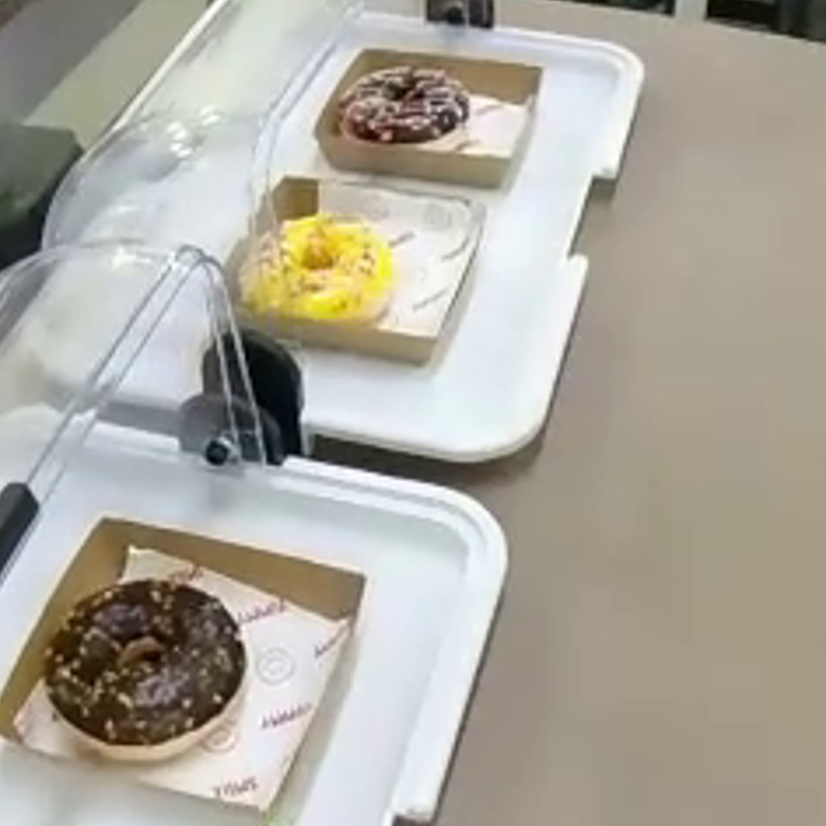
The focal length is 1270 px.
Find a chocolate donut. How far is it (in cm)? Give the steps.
Position in the image: (404, 103)
Endpoints: (344, 105), (467, 105)
Size in the image = 467 - 344 = 123 px
Real size ≈ 8.5 cm
Distance = focal length * real size / size in the image = 1270 * 8.5 / 123 = 87.8 cm
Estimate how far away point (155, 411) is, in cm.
67.1
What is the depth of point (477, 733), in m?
0.58
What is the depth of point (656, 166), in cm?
88.8
